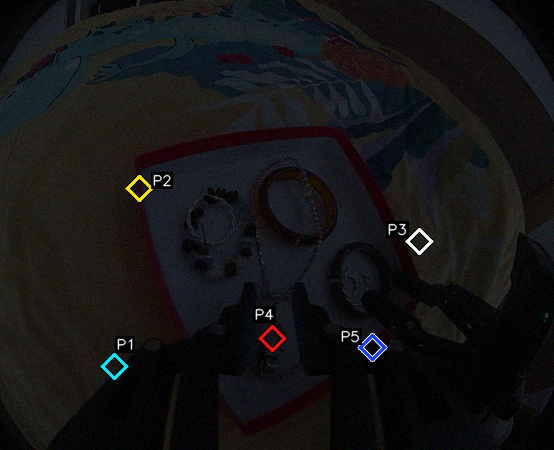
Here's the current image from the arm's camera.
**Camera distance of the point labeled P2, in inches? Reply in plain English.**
The distance from the camera to the point labeled P2 is 5 in.

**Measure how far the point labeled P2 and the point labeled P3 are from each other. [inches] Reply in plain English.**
The distance of the point labeled P2 from the point labeled P3 is about 12 in.

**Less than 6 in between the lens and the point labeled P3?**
No.

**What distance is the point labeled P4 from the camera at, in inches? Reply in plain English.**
The point labeled P4 is at a depth of 6 in.

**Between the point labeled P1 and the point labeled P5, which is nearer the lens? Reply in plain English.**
Of the point labeled P5 and the point labeled P1, the lower depth value goes to the point labeled P5.

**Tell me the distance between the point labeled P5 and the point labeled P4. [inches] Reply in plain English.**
The distance from the point labeled P5 to the point labeled P4 is 3 in.

